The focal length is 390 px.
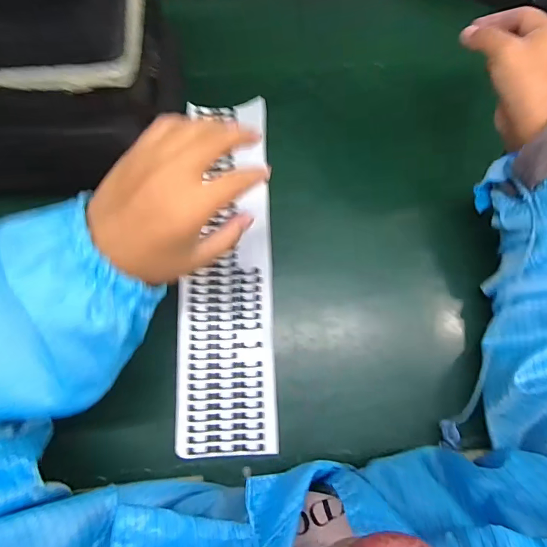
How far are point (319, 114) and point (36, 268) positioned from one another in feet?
1.027

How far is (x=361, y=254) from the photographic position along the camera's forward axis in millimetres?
352

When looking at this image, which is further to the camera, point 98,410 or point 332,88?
point 332,88

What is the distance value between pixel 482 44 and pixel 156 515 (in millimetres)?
391

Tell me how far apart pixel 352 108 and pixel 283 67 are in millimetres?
90

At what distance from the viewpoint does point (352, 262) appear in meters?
0.352

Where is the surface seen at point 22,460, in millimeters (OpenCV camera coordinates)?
(-141, 105, 219)

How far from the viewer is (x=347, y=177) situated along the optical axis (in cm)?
38.3

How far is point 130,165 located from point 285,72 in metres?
0.273

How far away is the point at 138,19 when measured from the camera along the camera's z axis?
24.3 centimetres

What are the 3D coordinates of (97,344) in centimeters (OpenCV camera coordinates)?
(-9.6, 3.8, 21.2)

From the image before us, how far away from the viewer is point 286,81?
421mm

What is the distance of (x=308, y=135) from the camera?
1.304 feet

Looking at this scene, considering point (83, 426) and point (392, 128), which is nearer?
point (83, 426)

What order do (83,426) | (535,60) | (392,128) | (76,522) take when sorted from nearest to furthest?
(76,522), (535,60), (83,426), (392,128)

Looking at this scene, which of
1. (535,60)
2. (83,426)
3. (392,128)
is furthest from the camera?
(392,128)

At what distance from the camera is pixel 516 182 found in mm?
296

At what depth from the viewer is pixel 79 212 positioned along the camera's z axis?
220mm

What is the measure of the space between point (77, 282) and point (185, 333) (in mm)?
129

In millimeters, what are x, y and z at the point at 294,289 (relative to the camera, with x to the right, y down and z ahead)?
(18, 14, 342)

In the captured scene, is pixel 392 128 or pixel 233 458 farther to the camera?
pixel 392 128

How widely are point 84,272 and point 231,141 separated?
112 mm

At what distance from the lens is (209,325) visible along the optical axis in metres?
0.334
